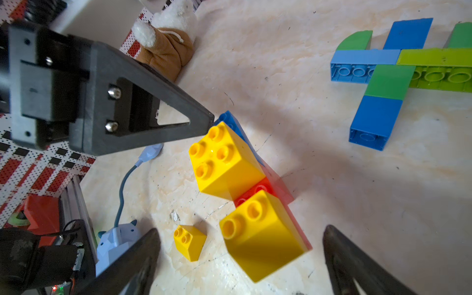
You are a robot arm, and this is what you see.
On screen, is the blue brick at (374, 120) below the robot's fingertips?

No.

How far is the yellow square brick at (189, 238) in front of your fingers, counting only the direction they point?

Looks like 7.6 centimetres.

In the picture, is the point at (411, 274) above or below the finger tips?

In the picture, the point at (411, 274) is below the finger tips.

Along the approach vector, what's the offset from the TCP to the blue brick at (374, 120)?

9.0 centimetres in the pointing direction.

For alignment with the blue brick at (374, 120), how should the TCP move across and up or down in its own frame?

The in-plane displacement from the gripper axis to the blue brick at (374, 120) amounts to 13.0 centimetres to the right and 3.7 centimetres up.

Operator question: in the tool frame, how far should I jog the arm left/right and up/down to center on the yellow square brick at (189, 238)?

The sideways and vertical offset from the gripper's axis to the yellow square brick at (189, 238) is 6.3 centimetres to the left and 10.5 centimetres down.

